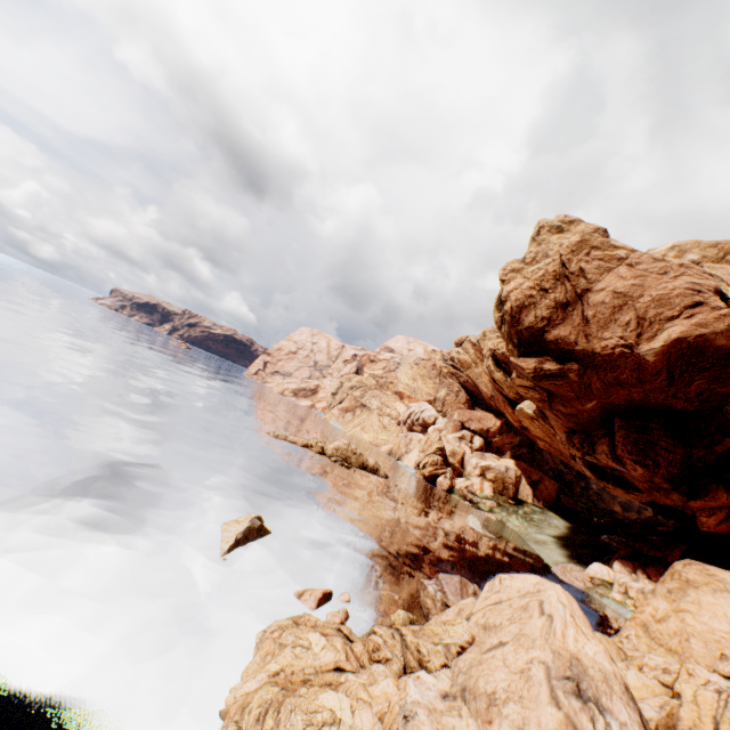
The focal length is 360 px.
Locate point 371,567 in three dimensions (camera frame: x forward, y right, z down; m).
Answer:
(20.38, 0.35, 11.30)

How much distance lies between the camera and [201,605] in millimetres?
11984

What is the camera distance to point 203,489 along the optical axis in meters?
20.9

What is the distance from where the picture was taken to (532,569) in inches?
1371

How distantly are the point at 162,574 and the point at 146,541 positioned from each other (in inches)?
81.1

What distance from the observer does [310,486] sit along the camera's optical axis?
30.7 metres

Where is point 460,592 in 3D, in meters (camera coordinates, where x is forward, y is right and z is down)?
(16.91, 4.41, 10.54)

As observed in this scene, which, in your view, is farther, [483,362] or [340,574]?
[483,362]

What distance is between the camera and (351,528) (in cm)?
2500

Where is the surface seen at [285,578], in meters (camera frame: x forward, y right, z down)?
(15.64, -3.40, 9.16)

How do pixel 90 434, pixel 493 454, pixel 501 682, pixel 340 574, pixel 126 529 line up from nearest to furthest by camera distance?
pixel 501 682
pixel 126 529
pixel 340 574
pixel 90 434
pixel 493 454

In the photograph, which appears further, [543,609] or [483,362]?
[483,362]

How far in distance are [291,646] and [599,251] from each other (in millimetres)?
39866

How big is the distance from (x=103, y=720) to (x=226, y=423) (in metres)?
34.2

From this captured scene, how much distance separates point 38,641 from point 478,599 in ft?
35.4

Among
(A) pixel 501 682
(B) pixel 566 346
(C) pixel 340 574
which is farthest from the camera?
(B) pixel 566 346

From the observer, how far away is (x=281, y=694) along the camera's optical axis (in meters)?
7.60

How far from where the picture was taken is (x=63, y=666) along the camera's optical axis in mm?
8328

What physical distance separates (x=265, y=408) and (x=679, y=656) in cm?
6267

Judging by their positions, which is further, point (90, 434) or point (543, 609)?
point (90, 434)

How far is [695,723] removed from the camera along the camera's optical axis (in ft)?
22.0

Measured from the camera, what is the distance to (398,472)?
2317 inches

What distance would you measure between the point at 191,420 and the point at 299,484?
1335cm
